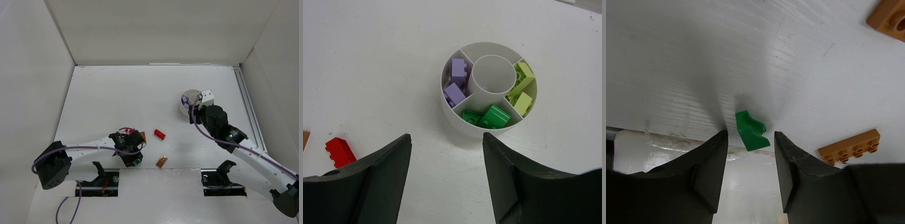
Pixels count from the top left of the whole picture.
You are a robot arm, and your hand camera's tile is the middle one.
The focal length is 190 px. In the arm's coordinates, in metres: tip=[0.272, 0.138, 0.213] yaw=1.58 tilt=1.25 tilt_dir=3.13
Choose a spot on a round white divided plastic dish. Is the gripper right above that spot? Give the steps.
Round white divided plastic dish: at (454, 122)
Going straight down, the gripper lands at: (444, 164)
Error right in the picture: about 0.014 m
Error up in the picture: about 0.053 m
Picture right, in the arm's axes = (cos(yaw), sin(yaw)) = (cos(1.58), sin(1.58)) = (-0.009, 1.000)
Picture up, in the arm's axes = (-sin(yaw), cos(yaw)) = (-1.000, -0.009)
Move = error right * picture right + error up * picture up = 0.014 * (-0.009, 1.000) + 0.053 * (-1.000, -0.009) = (-0.053, 0.014) m
New position = tip + move = (0.272, 0.138) + (-0.053, 0.014) = (0.219, 0.152) m
Length of the move = sqrt((-0.053)^2 + 0.014^2) = 0.055 m
Lined up (within 0.02 m)? 0.055 >= 0.02, so no
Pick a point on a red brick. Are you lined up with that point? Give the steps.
Red brick: at (340, 151)
Going straight down, the gripper lands at: (444, 164)
Error right in the picture: about -0.167 m
Error up in the picture: about 0.015 m
Picture right, in the arm's axes = (cos(yaw), sin(yaw)) = (cos(1.58), sin(1.58)) = (-0.009, 1.000)
Picture up, in the arm's axes = (-sin(yaw), cos(yaw)) = (-1.000, -0.009)
Move = error right * picture right + error up * picture up = -0.167 * (-0.009, 1.000) + 0.015 * (-1.000, -0.009) = (-0.013, -0.167) m
New position = tip + move = (0.272, 0.138) + (-0.013, -0.167) = (0.259, -0.029) m
Length of the move = sqrt((-0.013)^2 + (-0.167)^2) = 0.168 m
Lined up (within 0.02 m)? 0.168 >= 0.02, so no
